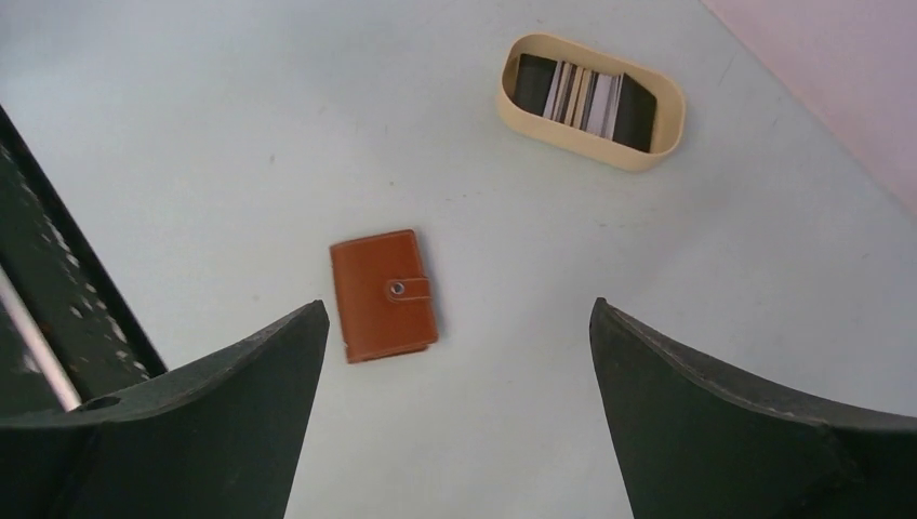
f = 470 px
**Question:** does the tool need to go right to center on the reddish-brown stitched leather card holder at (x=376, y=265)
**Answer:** no

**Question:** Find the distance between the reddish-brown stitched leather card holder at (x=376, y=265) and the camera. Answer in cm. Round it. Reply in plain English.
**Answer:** The camera is 41 cm from the reddish-brown stitched leather card holder at (x=376, y=265).

